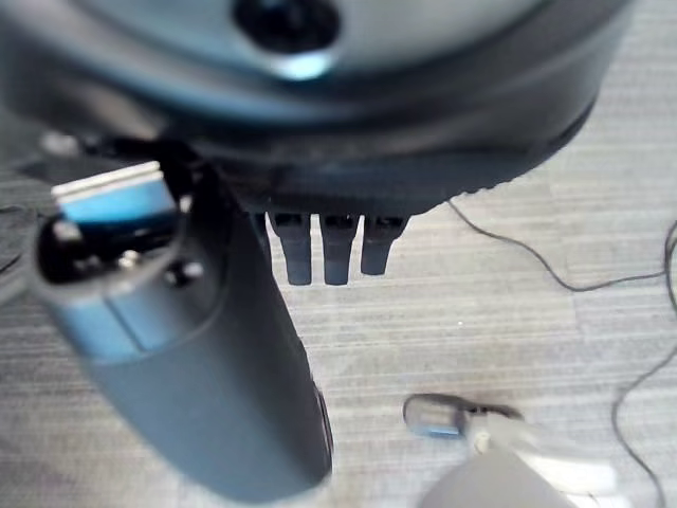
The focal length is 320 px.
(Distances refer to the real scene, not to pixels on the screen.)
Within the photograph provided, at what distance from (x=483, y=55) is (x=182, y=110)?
0.045 metres

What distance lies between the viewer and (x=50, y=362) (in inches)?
23.04

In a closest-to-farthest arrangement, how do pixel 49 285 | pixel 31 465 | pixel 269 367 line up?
1. pixel 49 285
2. pixel 269 367
3. pixel 31 465

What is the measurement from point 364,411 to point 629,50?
3.154 ft

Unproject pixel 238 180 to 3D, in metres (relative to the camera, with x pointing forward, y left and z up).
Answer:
(0.062, 0.019, 0.017)

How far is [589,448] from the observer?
1.823 feet

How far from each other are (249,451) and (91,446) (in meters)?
0.703

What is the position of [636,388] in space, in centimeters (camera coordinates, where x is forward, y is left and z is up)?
(56.6, -53.9, -22.3)

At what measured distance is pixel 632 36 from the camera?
693mm

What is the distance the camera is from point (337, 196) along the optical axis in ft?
0.227

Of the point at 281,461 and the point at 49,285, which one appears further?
the point at 281,461

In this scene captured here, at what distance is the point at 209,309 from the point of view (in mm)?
52

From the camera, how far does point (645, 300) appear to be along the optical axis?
58.9 cm

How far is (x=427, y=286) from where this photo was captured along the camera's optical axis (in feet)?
2.015

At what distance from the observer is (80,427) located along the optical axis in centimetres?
56.4

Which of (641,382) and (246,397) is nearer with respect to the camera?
(246,397)

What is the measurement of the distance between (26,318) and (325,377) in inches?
22.90

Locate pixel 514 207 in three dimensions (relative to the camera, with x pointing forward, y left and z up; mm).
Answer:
(634, -354, 114)

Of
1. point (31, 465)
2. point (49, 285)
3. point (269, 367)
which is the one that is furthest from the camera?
point (31, 465)

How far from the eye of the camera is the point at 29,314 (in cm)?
60.5

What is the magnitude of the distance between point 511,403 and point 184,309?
0.667 m

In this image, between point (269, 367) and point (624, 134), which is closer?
point (269, 367)

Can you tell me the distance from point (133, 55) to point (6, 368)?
2.733 ft
